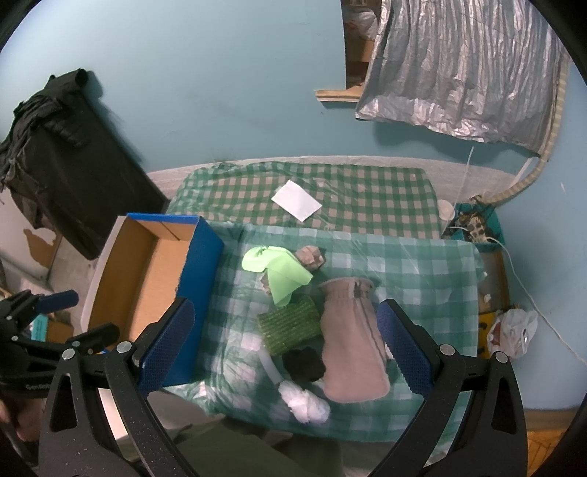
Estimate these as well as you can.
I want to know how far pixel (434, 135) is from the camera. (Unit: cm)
70.3
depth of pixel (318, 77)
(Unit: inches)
23.8
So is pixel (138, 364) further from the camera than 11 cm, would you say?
Nope.
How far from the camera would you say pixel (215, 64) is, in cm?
57.6
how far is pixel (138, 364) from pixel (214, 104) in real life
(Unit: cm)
90.0
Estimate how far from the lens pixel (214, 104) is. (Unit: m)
0.732
